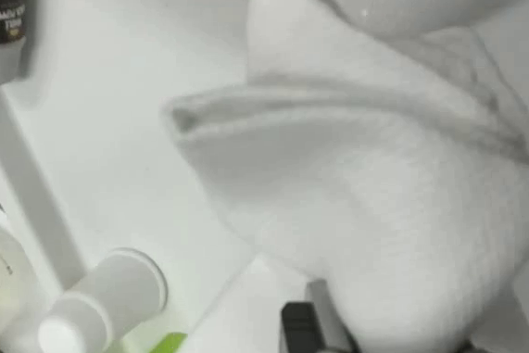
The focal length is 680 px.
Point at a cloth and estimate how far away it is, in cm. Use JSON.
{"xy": [380, 178], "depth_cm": 13.6}
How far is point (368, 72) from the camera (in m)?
0.144
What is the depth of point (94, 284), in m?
0.351
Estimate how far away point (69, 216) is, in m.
0.390
